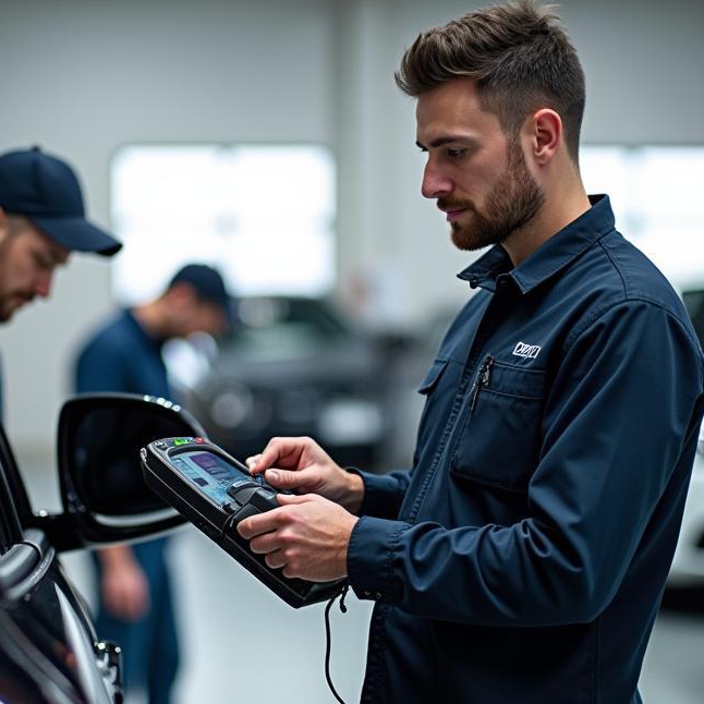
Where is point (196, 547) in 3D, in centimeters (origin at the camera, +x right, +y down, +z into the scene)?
(-110, 139, 1125)

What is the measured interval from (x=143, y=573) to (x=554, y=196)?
301cm

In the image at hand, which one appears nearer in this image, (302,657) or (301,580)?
(301,580)

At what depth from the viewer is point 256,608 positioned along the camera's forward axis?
8757 millimetres

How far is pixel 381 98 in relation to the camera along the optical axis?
18.2 m

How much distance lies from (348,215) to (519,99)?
16357mm

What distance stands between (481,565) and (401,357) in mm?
12932

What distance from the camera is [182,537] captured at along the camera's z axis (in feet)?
37.7

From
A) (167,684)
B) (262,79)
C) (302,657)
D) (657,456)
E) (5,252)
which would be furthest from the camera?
(262,79)

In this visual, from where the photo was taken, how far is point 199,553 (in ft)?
36.1

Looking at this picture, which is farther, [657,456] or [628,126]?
[628,126]

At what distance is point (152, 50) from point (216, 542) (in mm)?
16704

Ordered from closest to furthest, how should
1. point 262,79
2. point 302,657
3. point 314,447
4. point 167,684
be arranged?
point 314,447
point 167,684
point 302,657
point 262,79

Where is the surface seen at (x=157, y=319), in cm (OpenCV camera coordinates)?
(-61, -10, 500)

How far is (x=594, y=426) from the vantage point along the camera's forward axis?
6.18ft

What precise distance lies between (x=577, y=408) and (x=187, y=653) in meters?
5.84

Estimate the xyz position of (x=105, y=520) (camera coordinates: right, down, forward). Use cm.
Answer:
(-36, 25, 231)

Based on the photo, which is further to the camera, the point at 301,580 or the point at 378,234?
the point at 378,234

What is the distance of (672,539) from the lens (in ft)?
6.78

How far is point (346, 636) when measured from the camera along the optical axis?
7.80m

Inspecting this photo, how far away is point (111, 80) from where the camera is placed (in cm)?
1806

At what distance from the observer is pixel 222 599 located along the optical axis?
9037 millimetres

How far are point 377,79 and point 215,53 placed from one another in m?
1.88
